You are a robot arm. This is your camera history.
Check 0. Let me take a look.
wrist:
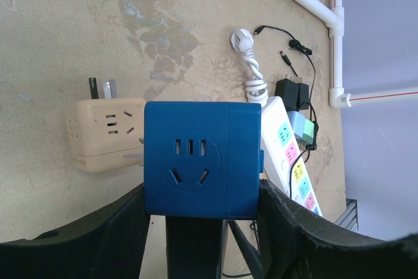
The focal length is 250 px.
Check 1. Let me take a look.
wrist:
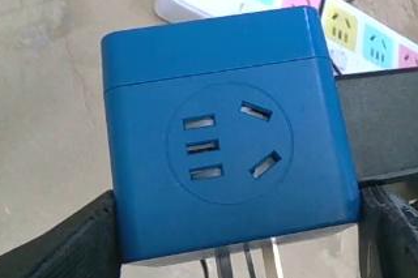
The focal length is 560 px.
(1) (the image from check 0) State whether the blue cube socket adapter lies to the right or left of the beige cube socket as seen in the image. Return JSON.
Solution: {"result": "right"}
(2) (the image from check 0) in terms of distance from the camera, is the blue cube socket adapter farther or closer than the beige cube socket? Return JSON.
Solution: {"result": "closer"}
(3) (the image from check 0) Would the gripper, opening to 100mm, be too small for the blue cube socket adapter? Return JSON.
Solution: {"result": false}
